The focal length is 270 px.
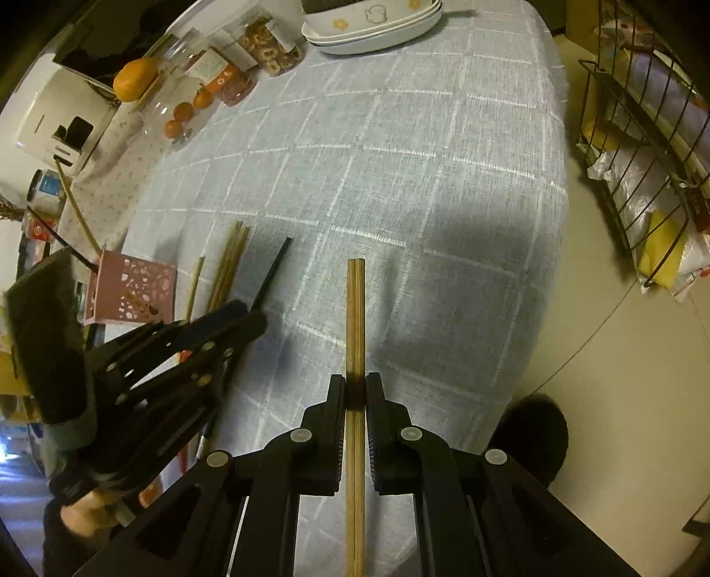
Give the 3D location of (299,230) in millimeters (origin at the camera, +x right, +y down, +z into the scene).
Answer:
(-43, -63, 200)

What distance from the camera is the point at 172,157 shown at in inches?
13.30

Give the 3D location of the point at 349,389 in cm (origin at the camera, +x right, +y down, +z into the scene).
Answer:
(-0.3, 3.5, 12.2)

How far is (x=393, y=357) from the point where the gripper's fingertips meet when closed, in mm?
39

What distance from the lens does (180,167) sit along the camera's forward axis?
0.31m

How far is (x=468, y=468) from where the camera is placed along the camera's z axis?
0.216 feet

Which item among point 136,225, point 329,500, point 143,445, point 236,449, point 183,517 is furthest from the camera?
point 136,225

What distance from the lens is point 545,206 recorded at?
13.2cm

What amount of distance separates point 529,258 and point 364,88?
0.21m

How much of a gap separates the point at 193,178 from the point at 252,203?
15.6 centimetres

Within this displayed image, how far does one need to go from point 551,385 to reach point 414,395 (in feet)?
1.03

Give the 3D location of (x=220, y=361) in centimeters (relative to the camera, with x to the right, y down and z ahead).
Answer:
(-7.5, 2.7, 13.7)

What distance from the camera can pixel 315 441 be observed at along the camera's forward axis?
0.08 meters

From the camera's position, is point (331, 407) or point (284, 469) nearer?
point (284, 469)

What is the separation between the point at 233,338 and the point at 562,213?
0.22 m

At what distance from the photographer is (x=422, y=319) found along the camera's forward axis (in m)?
0.16

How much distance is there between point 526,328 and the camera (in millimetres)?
133

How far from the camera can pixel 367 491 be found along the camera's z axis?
15.4 cm

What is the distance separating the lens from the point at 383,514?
14.7 cm

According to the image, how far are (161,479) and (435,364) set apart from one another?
390mm

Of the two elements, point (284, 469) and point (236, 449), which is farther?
point (236, 449)

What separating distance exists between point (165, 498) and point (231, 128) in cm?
38.0

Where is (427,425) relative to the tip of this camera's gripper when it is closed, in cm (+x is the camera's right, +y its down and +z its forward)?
(4.0, 3.0, 1.8)

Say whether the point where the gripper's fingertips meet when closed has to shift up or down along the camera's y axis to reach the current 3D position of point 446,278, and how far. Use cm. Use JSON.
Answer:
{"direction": "up", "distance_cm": 5.6}

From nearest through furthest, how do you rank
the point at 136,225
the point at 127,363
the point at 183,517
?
the point at 183,517 < the point at 127,363 < the point at 136,225

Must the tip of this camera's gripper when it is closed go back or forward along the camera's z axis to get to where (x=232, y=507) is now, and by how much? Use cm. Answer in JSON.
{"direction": "back", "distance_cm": 7.7}

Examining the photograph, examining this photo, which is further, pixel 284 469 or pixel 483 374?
pixel 483 374
